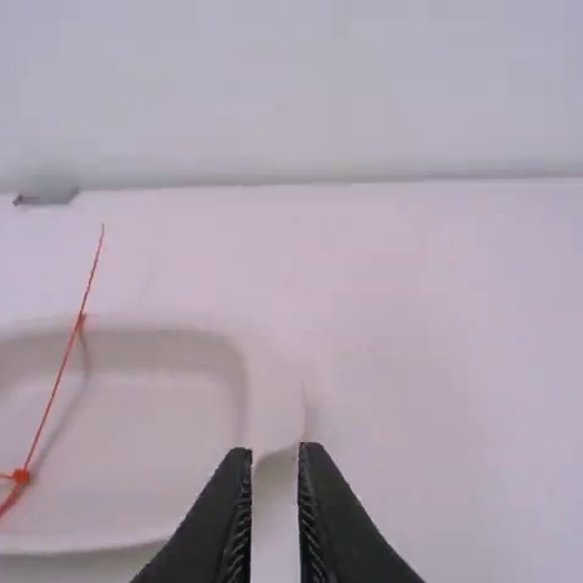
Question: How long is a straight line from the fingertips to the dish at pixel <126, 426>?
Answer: Approximately 22.0 cm

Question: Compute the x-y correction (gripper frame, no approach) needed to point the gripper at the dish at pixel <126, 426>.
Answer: Left: 9.2 cm / down: 12.5 cm

